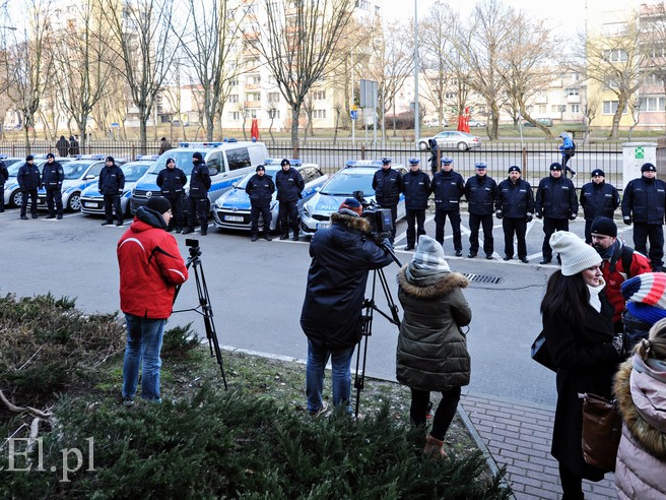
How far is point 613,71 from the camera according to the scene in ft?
169

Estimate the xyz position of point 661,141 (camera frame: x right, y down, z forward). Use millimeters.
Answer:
(9097, -2999, 19579)

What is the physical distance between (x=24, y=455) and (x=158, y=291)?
229 cm

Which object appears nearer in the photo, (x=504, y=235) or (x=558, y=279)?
(x=558, y=279)

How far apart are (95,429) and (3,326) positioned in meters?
3.22

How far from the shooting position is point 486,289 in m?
11.4

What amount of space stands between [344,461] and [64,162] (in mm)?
20625

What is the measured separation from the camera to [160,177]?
1657 cm

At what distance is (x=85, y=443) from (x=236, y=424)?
3.48 feet

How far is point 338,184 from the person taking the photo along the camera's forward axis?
16286mm

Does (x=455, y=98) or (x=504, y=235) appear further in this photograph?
(x=455, y=98)

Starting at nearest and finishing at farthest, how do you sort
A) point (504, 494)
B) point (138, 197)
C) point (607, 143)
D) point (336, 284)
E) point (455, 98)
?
point (504, 494) < point (336, 284) < point (138, 197) < point (607, 143) < point (455, 98)

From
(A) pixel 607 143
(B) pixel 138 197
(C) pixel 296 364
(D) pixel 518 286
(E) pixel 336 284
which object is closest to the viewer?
(E) pixel 336 284

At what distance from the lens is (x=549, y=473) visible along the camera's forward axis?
524cm

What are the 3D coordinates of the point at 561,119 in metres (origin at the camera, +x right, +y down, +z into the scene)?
(25.19, -14.38, 77.33)

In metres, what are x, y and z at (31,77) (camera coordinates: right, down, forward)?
(-15.48, -8.85, 34.93)

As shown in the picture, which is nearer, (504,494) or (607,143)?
(504,494)

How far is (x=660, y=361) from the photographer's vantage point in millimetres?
3313

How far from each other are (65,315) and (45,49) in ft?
113

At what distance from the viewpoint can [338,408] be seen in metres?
4.82

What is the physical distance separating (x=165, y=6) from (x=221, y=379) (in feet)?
84.7

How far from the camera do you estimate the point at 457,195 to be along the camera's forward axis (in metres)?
14.3

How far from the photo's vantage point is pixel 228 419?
4366mm
